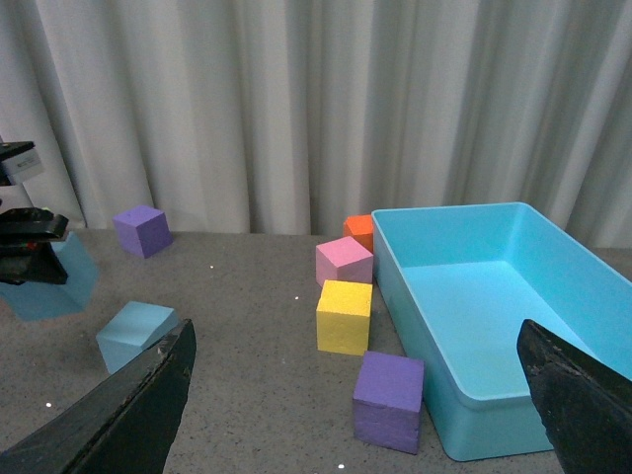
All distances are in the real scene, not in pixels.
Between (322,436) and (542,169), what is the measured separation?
0.577m

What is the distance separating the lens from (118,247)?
67.6 centimetres

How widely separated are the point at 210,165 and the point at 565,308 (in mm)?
555

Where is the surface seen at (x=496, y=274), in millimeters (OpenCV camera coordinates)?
(274, 49, 596)

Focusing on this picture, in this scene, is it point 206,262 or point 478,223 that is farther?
point 206,262

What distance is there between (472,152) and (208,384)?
1.820 feet

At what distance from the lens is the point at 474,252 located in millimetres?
617

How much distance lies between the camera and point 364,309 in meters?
0.428

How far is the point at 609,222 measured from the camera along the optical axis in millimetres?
684

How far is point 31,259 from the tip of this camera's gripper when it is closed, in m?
0.312

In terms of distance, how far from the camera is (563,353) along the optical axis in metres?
0.083

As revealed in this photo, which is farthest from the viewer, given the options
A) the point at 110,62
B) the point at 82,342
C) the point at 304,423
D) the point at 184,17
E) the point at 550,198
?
the point at 550,198

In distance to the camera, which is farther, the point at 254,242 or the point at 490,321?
the point at 254,242

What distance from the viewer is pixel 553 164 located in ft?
2.177

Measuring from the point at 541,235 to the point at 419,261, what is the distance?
172 mm

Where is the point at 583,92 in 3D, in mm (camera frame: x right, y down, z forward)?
(411, -230, 599)

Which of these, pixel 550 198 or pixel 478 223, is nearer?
pixel 478 223

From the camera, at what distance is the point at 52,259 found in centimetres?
32.8

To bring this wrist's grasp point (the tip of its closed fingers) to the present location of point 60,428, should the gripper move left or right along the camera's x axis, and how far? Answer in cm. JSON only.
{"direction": "left", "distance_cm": 5.2}

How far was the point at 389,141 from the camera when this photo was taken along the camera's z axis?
2.208 feet

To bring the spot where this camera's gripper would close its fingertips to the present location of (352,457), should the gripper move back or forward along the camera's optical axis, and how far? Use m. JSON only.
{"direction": "forward", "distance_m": 0.252}

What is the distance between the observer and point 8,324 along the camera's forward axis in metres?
0.508

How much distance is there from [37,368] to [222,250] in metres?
0.302

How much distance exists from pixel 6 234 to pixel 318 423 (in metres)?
0.317

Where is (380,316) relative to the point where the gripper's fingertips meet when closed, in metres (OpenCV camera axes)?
(0.076, 0.075, 0.415)

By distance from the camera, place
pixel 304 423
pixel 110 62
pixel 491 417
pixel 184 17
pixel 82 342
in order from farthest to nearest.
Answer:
1. pixel 110 62
2. pixel 184 17
3. pixel 82 342
4. pixel 304 423
5. pixel 491 417

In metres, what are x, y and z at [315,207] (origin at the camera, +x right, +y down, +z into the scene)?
(-0.002, -0.064, 0.737)
